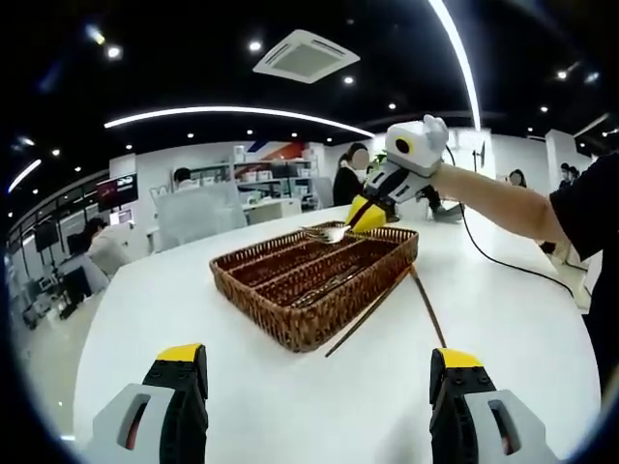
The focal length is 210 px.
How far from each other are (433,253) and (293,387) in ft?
1.31

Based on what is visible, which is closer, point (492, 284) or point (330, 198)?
point (492, 284)

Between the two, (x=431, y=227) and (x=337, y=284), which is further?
(x=431, y=227)

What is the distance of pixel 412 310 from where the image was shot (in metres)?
0.23

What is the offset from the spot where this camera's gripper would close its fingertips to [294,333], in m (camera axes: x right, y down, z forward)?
(-0.023, 0.028, 0.060)

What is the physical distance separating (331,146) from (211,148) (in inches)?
133.08

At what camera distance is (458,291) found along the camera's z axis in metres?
0.26

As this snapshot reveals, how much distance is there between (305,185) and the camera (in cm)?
436.2

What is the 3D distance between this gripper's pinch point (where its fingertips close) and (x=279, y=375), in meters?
0.07

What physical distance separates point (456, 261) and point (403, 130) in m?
0.28

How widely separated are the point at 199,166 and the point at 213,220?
14.887 feet

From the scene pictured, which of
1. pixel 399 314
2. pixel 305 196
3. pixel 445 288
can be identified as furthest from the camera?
pixel 305 196

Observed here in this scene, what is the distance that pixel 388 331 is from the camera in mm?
202

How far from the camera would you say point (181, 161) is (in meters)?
3.78

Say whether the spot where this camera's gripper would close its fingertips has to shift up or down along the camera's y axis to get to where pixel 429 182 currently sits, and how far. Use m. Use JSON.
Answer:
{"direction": "up", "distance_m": 0.152}

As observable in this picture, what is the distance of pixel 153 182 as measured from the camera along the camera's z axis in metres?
3.39

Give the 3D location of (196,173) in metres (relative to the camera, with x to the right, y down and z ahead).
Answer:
(-3.089, -1.941, 4.118)

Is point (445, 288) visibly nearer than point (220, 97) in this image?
Yes

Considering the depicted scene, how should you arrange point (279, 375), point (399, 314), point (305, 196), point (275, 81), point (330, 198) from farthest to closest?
point (305, 196), point (275, 81), point (330, 198), point (399, 314), point (279, 375)

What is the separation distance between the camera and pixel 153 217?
138.15 inches

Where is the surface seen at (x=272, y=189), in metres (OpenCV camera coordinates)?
(-1.174, -1.471, 4.613)

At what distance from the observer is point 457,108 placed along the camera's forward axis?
275.8 centimetres

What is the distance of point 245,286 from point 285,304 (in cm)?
6.5

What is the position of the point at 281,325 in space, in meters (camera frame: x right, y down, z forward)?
(-0.039, 0.071, 0.189)

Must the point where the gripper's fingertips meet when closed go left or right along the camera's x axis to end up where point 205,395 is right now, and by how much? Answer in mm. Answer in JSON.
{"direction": "left", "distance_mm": 56}

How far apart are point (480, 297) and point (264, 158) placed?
5.87 metres

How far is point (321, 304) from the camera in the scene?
19.3 centimetres
